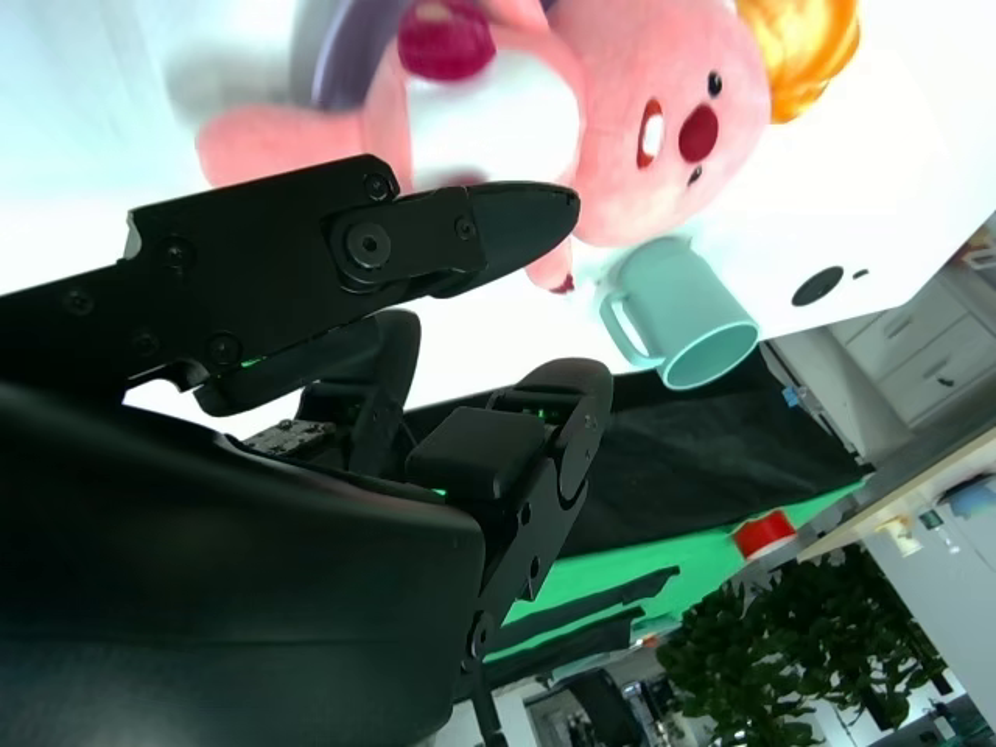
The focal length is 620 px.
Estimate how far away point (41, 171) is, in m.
0.267
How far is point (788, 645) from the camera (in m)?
4.047
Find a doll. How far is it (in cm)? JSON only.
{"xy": [634, 101], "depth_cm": 23.9}
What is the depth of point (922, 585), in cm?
221.7
